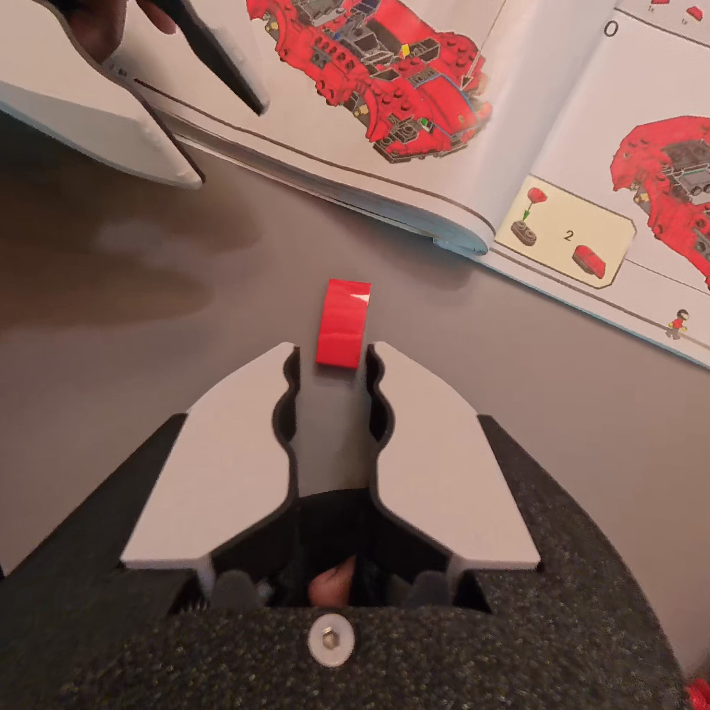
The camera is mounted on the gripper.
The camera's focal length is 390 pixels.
Question: Report the depth value at the point at (278, 538). Give it in centimetres. Roughly is fine. Tell me briefly.
Answer: Roughly 7 centimetres from the viewpoint.

Question: i need the depth for the point at (513, 443)
Give it in centimetres. Roughly is fine. Answer in a sentence.
Answer: I'd say 9 centimetres.

Question: Measure the point at (35, 174) to the point at (129, 336), straight line. Give it in centimetres. Roughly is fine. Tell me briefly.
Answer: Looks like 8 centimetres.

Question: How far is the point at (526, 377) to the point at (278, 538)? Give it in centimetres. Roughly is fine. Tell me briefly.
Answer: About 11 centimetres, straight-line.

Question: depth of the point at (35, 174)
Give it in centimetres. Roughly is fine. Tell me briefly.
Answer: Maybe 16 centimetres.

Question: How far is the point at (129, 336) from me, looking through this camera? Give it in centimetres. Roughly is fine. Tell me briefly.
Answer: Roughly 15 centimetres.

